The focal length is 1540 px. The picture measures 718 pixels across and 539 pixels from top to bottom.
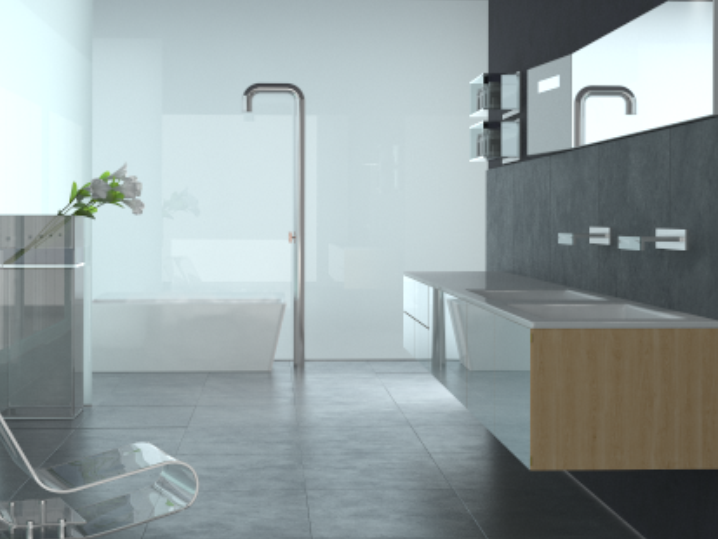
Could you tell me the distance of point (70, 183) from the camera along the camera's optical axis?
12.0m

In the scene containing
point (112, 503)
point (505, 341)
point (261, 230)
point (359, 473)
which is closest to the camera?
point (505, 341)

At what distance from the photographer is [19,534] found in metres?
7.11

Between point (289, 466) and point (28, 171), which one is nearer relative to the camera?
point (289, 466)

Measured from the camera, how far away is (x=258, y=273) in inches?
629

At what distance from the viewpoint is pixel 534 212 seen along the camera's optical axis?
32.6 ft

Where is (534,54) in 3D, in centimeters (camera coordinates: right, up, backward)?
(115, 140, -1003)

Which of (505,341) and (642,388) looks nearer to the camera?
(642,388)

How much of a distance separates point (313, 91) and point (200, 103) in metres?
1.18

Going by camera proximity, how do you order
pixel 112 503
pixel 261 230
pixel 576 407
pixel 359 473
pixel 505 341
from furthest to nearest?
pixel 261 230 > pixel 359 473 > pixel 112 503 > pixel 505 341 > pixel 576 407

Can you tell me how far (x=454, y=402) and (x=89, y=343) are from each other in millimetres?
2929

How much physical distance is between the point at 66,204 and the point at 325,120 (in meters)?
4.50

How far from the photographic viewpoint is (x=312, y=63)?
52.3 feet

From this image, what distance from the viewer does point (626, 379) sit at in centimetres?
580

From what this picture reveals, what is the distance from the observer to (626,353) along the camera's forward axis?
5796 mm

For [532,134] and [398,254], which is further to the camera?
[398,254]

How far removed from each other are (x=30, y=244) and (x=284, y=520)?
4.47 metres

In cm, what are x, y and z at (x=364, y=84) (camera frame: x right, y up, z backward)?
(5, 193, -1598)

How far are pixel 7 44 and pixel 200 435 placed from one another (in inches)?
144

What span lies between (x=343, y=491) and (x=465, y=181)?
8.08 meters

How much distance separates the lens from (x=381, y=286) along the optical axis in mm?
16044

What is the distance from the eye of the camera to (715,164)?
5878 millimetres

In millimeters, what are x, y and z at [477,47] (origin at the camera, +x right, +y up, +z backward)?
(1234, 2315, -16021)
